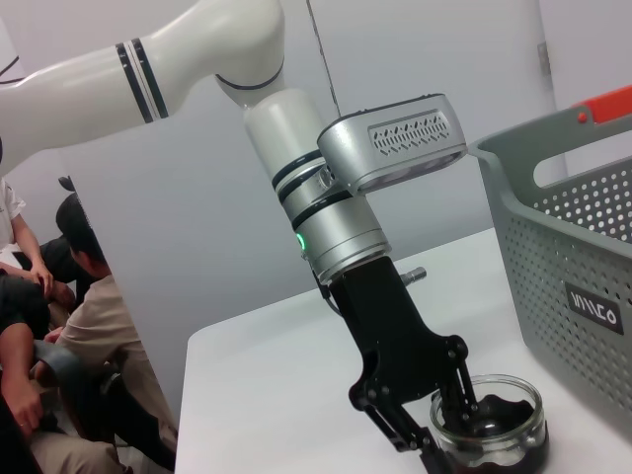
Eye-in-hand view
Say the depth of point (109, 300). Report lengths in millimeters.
1346 mm
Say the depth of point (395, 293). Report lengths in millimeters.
417 mm
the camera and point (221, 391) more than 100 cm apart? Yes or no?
no
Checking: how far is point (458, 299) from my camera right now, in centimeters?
68.3 cm
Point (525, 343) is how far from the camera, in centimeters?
54.0 cm
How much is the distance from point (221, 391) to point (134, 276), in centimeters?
32.3 cm
